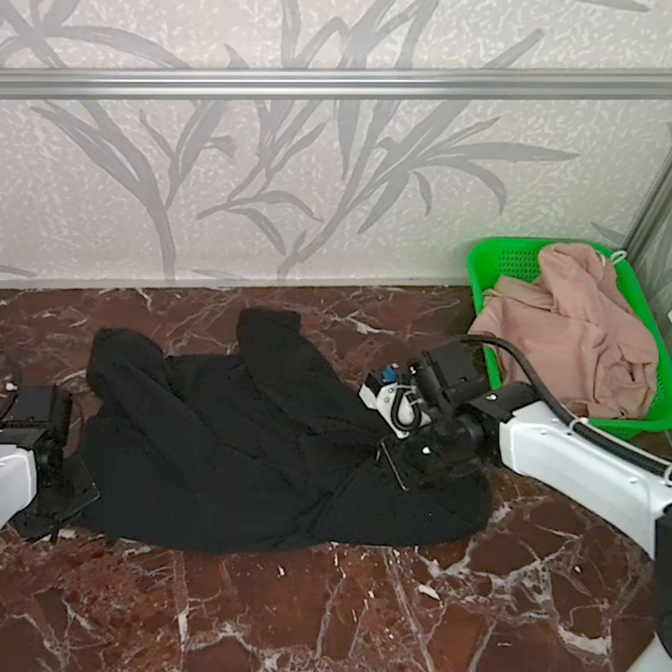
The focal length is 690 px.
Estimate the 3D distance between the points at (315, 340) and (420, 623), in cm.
47.7
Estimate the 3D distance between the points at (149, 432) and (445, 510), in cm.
43.0
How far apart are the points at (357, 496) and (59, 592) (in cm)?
40.9
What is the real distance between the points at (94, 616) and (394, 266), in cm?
77.5
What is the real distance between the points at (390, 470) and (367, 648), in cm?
23.0
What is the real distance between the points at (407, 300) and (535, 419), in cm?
62.0
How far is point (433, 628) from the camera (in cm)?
86.0
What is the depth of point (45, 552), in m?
0.925
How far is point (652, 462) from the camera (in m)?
0.532
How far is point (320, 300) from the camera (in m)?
1.221
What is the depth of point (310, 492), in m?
0.938
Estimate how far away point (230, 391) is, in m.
1.066
